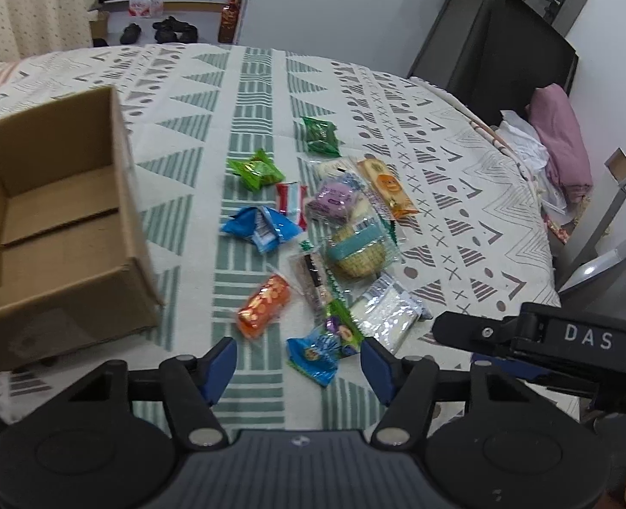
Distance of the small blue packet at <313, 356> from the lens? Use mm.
218 mm.

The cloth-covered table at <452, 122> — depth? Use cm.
51.9 cm.

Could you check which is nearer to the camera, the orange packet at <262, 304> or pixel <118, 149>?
Pixel <118, 149>.

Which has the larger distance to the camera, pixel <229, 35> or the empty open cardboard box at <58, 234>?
Pixel <229, 35>.

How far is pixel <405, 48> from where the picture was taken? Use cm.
133.5 cm.

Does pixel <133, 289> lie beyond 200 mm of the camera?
No.

